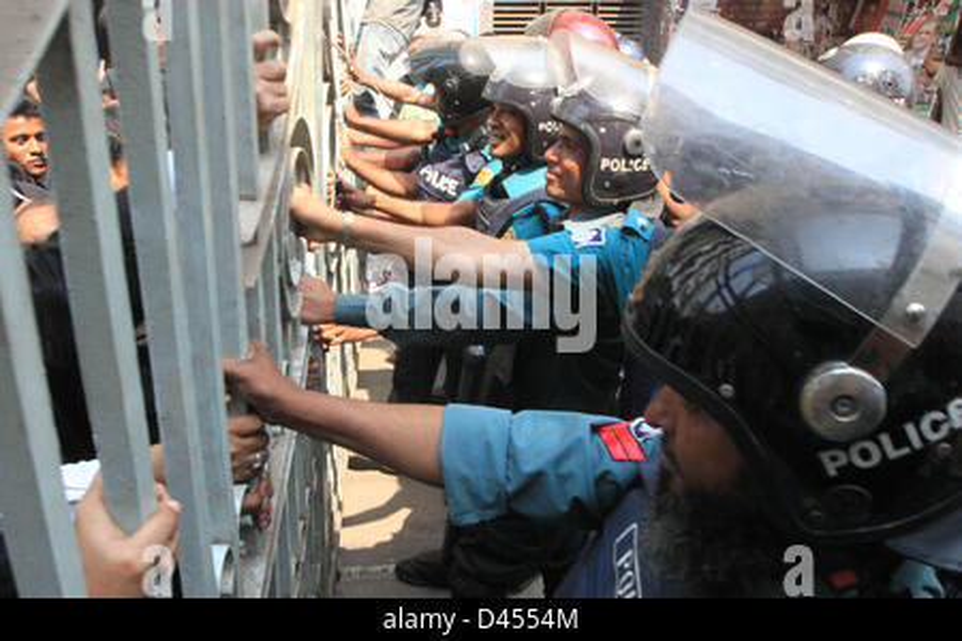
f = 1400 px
- distance from camera to the black helmet at (608, 118): 2.83m.
